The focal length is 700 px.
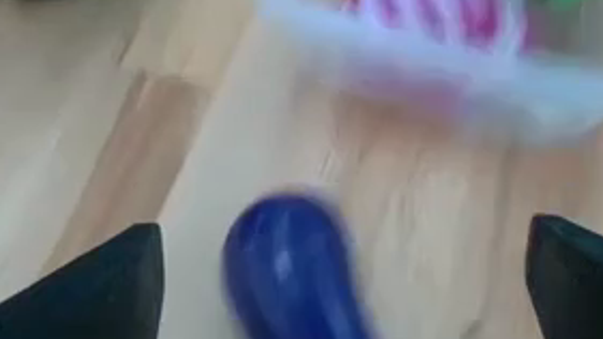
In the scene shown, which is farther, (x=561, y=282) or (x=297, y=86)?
(x=297, y=86)

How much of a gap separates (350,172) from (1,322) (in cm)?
15.9

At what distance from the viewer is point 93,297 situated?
0.079 meters

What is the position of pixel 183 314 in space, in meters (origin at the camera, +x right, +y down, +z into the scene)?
(-0.034, 0.041, 0.199)

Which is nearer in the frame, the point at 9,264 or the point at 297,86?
the point at 9,264

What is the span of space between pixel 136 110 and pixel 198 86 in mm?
23

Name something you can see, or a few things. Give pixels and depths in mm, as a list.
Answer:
- glossy purple toy eggplant [314,327]: 169 mm

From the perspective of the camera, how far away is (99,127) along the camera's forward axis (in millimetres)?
233

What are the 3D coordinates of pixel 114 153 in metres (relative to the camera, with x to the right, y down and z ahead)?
(-0.062, -0.005, 0.228)

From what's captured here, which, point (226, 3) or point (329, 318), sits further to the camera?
point (226, 3)

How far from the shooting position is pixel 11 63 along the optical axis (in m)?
0.249

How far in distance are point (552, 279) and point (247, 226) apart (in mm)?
94

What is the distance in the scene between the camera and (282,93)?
0.786 ft

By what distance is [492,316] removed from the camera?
199 millimetres

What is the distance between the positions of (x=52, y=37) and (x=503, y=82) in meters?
0.165

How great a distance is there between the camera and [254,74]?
0.801 feet

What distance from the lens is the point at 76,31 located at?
0.256m

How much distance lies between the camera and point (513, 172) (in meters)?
0.222
